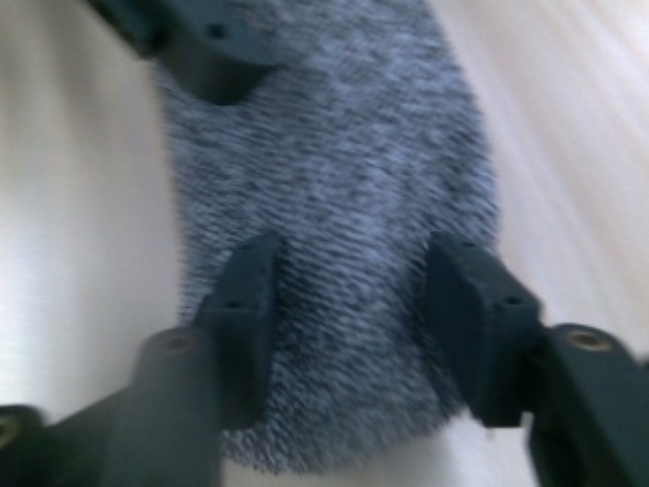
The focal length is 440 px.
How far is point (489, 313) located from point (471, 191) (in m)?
0.04

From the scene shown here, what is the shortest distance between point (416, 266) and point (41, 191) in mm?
126

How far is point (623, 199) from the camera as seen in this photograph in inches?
5.77

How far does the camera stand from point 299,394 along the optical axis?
3.49 inches

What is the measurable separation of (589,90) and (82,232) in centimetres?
18.3

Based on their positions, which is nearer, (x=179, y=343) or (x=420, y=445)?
(x=179, y=343)

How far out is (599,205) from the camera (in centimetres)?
14.6

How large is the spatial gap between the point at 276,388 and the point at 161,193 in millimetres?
84

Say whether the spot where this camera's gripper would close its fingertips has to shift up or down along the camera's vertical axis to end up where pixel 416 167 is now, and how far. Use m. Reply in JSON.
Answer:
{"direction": "up", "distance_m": 0.024}

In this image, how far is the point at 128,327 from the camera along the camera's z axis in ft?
0.42

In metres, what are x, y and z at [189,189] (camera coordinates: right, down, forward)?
(-0.033, -0.013, 0.107)

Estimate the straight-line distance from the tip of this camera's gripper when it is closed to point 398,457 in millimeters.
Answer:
53

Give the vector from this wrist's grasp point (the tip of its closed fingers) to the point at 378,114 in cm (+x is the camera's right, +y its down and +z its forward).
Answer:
(0.8, -4.1, 0.5)

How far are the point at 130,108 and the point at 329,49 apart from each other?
79 millimetres

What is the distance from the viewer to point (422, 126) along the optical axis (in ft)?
0.33

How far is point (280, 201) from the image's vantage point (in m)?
0.10

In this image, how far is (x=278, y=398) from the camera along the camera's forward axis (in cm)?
8.9

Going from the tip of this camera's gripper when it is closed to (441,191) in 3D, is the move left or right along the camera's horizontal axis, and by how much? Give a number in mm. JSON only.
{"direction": "right", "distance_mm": 21}

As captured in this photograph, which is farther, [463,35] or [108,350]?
[463,35]

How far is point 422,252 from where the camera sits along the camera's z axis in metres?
0.10

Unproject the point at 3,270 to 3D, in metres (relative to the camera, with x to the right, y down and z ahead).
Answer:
(-0.100, 0.008, 0.134)

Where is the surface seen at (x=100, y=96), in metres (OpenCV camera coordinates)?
(-0.082, -0.054, 0.158)

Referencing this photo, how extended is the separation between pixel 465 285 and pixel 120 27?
8.4 cm

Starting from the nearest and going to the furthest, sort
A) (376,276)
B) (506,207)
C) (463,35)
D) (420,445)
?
1. (376,276)
2. (420,445)
3. (506,207)
4. (463,35)

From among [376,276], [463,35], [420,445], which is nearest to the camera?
[376,276]

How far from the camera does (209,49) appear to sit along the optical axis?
8.5cm

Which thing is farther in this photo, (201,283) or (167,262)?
(167,262)
